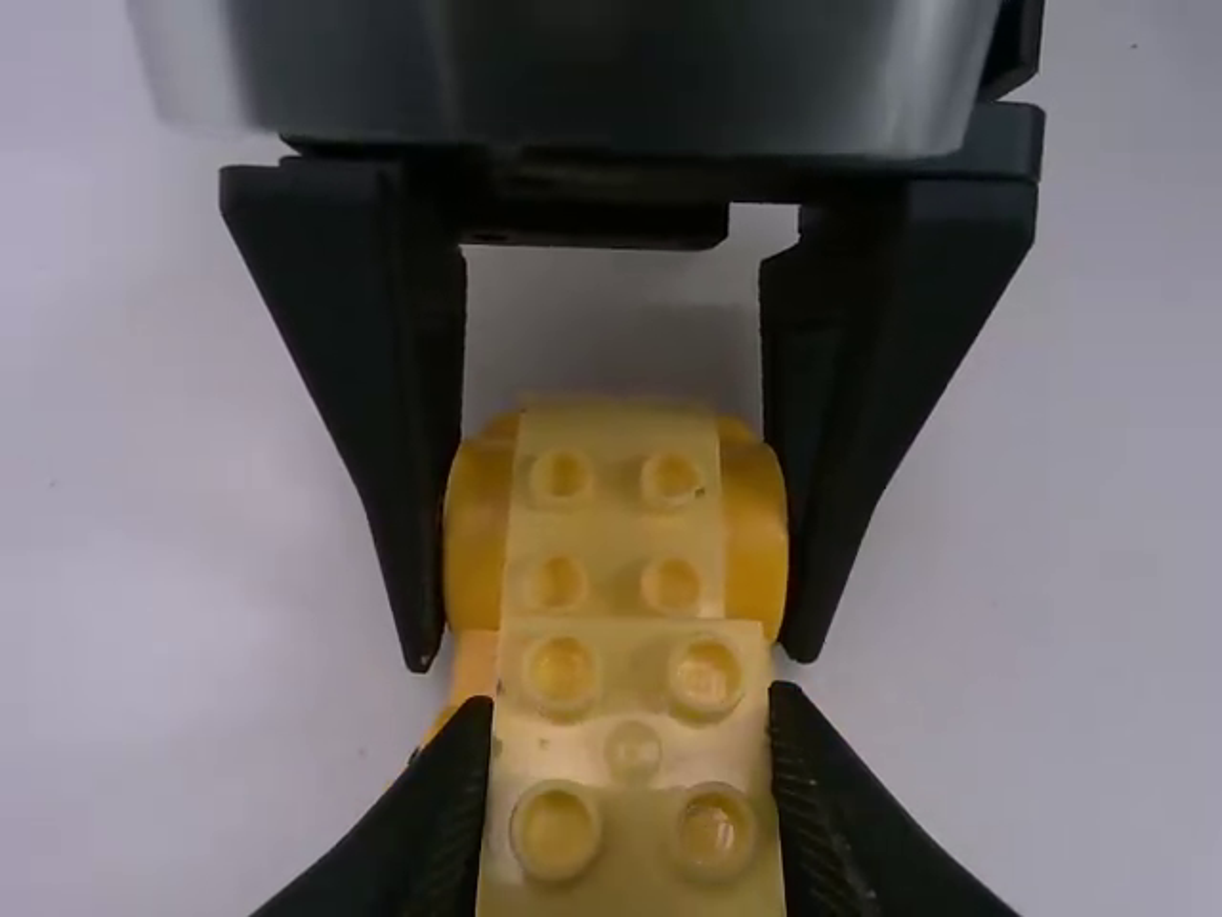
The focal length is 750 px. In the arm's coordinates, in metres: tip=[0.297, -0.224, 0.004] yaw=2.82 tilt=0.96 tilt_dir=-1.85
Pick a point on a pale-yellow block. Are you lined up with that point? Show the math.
Pale-yellow block: at (631, 824)
Going straight down, the gripper lands at: (631, 736)
Offset right in the picture ≈ 0.001 m
Offset up in the picture ≈ -0.010 m
Picture right, in the arm's axes = (cos(yaw), sin(yaw)) = (cos(2.82), sin(2.82)) = (-0.949, 0.316)
Picture up, in the arm's axes = (-sin(yaw), cos(yaw)) = (-0.316, -0.949)
Move = offset right · picture right + offset up · picture up = 0.001 · (-0.949, 0.316) + (-0.010) · (-0.316, -0.949) = (0.002, 0.010) m
New position = tip + move = (0.297, -0.224) + (0.002, 0.010) = (0.299, -0.214) m
Distance to move = √(0.002² + 0.010²) = 0.010 m
Lined up (within 0.02 m)? 0.010 < 0.02, so yes
